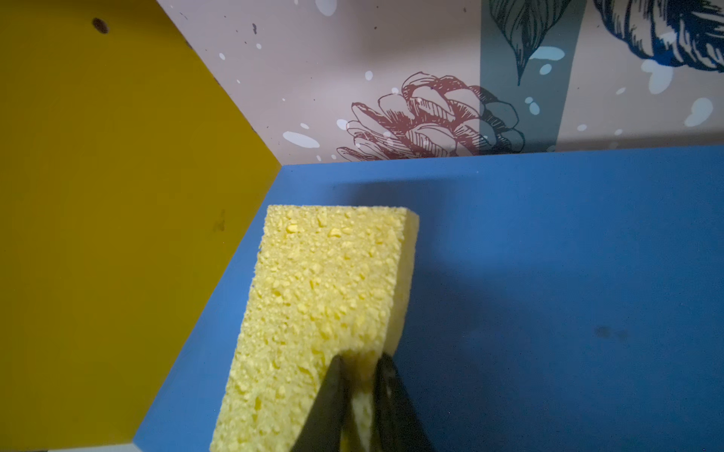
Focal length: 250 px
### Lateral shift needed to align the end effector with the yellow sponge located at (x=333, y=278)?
1 centimeter left.

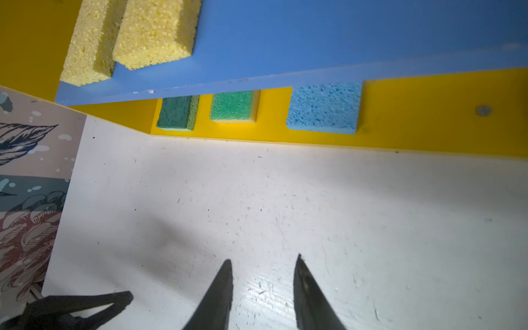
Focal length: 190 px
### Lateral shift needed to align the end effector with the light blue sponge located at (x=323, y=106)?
7 centimeters right.

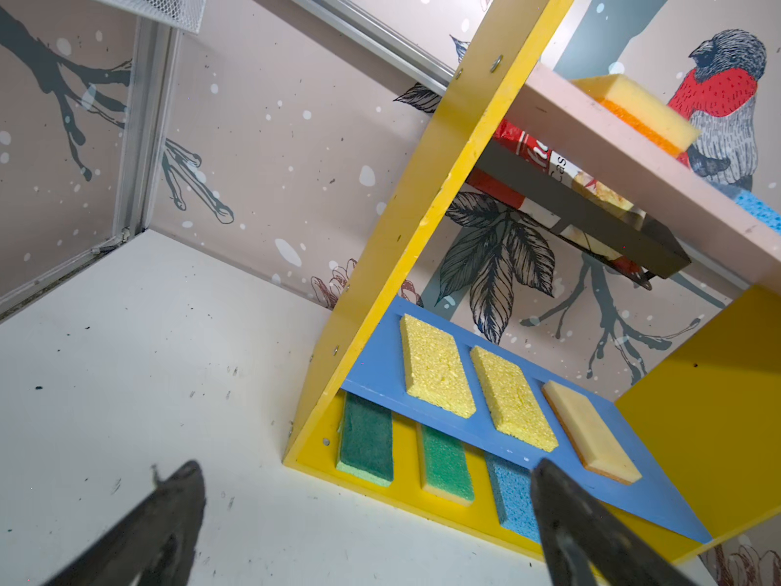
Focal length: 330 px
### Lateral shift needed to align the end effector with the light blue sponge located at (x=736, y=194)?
27 centimeters right.

